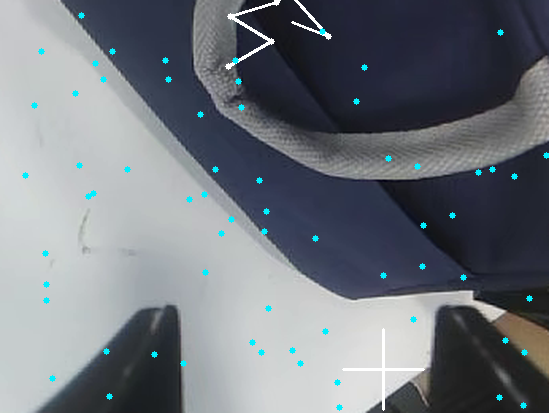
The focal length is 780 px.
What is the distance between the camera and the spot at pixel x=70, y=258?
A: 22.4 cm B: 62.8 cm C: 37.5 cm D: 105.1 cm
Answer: C: 37.5 cm
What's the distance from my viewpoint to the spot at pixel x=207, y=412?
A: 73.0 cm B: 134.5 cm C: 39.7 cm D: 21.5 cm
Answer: C: 39.7 cm
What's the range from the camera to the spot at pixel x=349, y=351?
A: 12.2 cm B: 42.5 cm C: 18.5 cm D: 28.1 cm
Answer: B: 42.5 cm
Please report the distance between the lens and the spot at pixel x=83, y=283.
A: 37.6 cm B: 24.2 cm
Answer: A: 37.6 cm
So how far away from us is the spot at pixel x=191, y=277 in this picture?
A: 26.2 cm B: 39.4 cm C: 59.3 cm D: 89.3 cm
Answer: B: 39.4 cm
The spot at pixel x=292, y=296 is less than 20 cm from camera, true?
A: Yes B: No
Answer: B: No
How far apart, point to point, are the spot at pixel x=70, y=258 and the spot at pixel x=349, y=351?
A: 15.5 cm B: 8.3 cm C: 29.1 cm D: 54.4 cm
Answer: A: 15.5 cm
